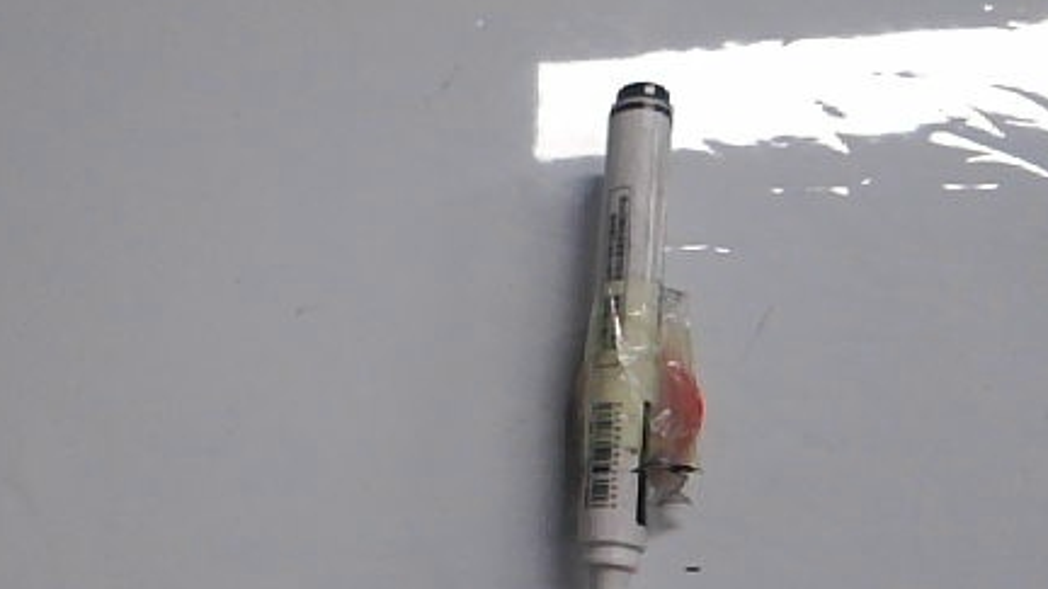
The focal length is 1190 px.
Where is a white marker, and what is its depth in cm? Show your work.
Location: (622, 376)
Edges: (586, 375), (658, 378)
Size in the image = sqrt((658 - 586)^2 + (378 - 375)^2) = 72 px
True size: about 1.6 cm
Depth = focal length * true size / size in the image = 1190 * 1.6 / 72 = 26.4 cm
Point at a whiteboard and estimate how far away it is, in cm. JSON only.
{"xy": [95, 403], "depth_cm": 28.2}
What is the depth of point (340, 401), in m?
0.284
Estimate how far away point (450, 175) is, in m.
0.301
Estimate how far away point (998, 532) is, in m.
0.277
